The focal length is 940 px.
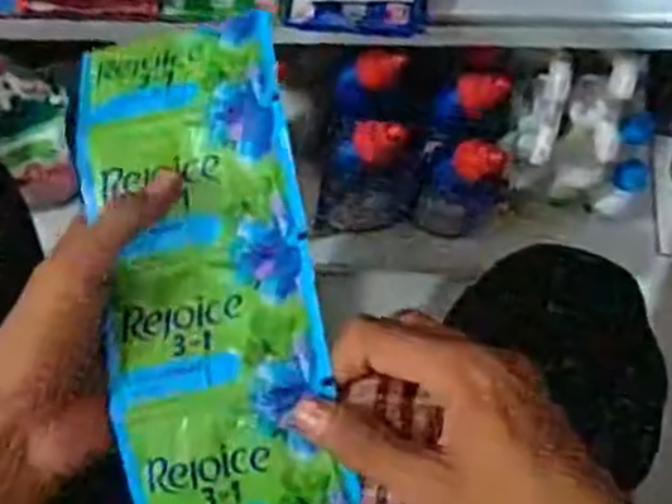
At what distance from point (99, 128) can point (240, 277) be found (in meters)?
0.096

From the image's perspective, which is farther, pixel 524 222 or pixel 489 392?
pixel 524 222

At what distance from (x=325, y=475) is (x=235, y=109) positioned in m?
0.161

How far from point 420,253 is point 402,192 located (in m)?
0.065

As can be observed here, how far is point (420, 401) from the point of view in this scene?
1.228ft

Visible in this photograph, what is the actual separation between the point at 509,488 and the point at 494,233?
0.533 meters

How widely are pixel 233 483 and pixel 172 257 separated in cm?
9.8

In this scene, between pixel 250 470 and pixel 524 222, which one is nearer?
pixel 250 470

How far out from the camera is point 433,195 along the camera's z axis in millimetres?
855

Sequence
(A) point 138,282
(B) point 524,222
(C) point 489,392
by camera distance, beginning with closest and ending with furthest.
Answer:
(C) point 489,392 < (A) point 138,282 < (B) point 524,222

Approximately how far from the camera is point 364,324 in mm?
377

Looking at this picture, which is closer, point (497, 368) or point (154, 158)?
point (497, 368)

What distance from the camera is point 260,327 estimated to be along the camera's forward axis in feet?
1.272

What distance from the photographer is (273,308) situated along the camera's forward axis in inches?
15.32

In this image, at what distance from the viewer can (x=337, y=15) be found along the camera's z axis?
63.7cm

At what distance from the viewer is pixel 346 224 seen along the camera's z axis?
2.906 ft

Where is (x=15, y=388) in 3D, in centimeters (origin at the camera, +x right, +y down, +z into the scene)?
(-13.1, 5.6, 37.8)

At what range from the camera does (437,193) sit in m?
0.855

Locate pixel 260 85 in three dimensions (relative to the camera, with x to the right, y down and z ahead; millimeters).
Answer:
(-34, -75, 416)

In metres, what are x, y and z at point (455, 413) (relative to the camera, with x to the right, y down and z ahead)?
(0.046, 0.062, 0.367)

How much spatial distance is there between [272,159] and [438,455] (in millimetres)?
142

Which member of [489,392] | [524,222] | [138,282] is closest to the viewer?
[489,392]

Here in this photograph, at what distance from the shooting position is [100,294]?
1.290ft
